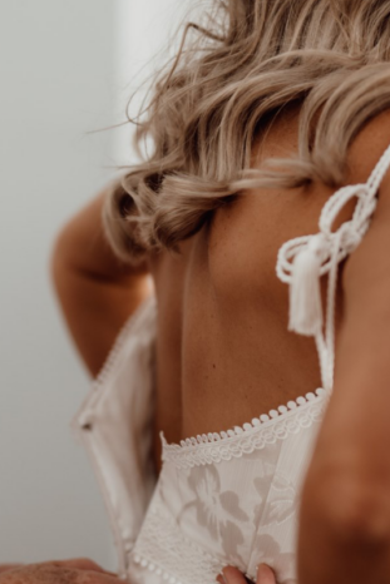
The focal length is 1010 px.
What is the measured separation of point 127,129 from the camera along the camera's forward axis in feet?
7.02

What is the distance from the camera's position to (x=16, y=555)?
2.76 m

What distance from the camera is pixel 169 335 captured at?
36.5 inches

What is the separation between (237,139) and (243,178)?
1.9 inches

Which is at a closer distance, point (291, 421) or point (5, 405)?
point (291, 421)

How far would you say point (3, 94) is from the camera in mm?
2664

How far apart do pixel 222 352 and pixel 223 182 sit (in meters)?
0.13

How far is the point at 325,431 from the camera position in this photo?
50 cm

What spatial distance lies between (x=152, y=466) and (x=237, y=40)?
0.44 meters

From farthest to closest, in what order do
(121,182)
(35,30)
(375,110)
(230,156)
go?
(35,30) > (121,182) > (230,156) > (375,110)

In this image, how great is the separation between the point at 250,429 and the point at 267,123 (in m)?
0.23

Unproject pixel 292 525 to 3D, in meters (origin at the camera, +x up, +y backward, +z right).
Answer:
(-0.18, -0.75, 0.07)

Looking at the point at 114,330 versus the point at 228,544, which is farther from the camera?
the point at 114,330

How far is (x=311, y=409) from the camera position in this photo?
2.32ft

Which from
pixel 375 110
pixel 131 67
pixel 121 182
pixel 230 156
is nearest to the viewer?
pixel 375 110

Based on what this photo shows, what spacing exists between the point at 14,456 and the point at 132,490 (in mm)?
1806

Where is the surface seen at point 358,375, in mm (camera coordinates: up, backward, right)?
(-40, -490, 78)

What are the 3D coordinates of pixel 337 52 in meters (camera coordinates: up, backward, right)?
(0.17, -0.75, 0.10)

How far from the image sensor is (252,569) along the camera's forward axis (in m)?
0.81

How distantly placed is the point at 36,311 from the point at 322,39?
205 centimetres

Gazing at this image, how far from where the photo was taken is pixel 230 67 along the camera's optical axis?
834mm

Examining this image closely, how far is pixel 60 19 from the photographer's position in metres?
2.66

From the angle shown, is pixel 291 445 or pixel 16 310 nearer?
pixel 291 445
